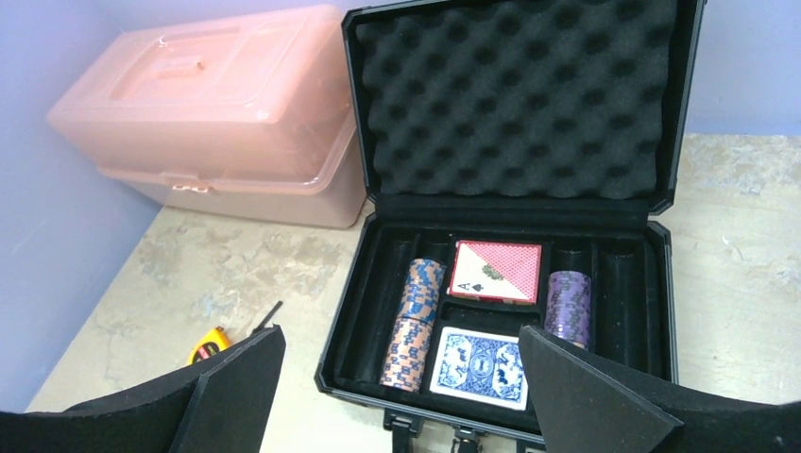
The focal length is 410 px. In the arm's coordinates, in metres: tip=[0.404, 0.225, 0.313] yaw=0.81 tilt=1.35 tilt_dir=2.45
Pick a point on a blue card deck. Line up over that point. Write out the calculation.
Blue card deck: pixel (477, 365)
Spot straight below the gripper: (496, 435)
Offset right in the image ≈ -0.012 m
Offset up in the image ≈ 0.065 m
Image right, in the arm's axes = (cos(yaw), sin(yaw)) = (cos(0.81), sin(0.81)) = (0.689, 0.724)
Image up, in the arm's axes = (-sin(yaw), cos(yaw)) = (-0.724, 0.689)
Move = offset right × image right + offset up × image up = -0.012 × (0.689, 0.724) + 0.065 × (-0.724, 0.689) = (-0.055, 0.036) m
Target = tip + move = (0.404, 0.225) + (-0.055, 0.036) = (0.349, 0.261) m
Distance to move = √((-0.055)² + 0.036²) = 0.066 m
Lined up before moving (within 0.02 m)? 0.066 ≥ 0.02, so no
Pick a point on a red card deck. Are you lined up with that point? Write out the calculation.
Red card deck: pixel (495, 271)
Spot straight below the gripper: (496, 435)
Offset right in the image ≈ 0.018 m
Offset up in the image ≈ 0.161 m
Image right, in the arm's axes = (cos(yaw), sin(yaw)) = (cos(0.81), sin(0.81)) = (0.689, 0.724)
Image up, in the arm's axes = (-sin(yaw), cos(yaw)) = (-0.724, 0.689)
Move = offset right × image right + offset up × image up = 0.018 × (0.689, 0.724) + 0.161 × (-0.724, 0.689) = (-0.104, 0.124) m
Target = tip + move = (0.404, 0.225) + (-0.104, 0.124) = (0.300, 0.349) m
Distance to move = √((-0.104)² + 0.124²) = 0.162 m
Lined up (within 0.02 m)? 0.162 ≥ 0.02, so no
